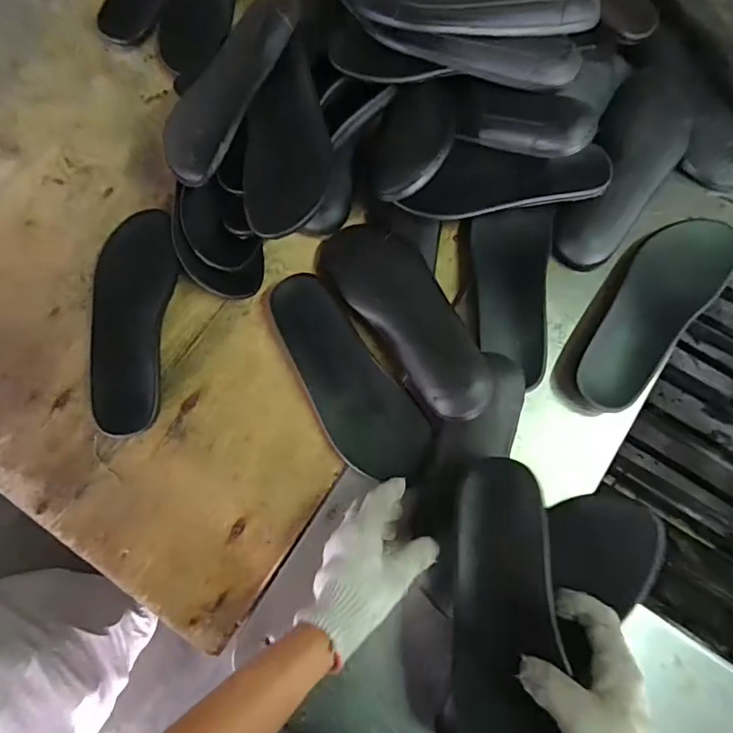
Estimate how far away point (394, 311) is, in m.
0.529
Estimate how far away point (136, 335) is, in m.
0.561
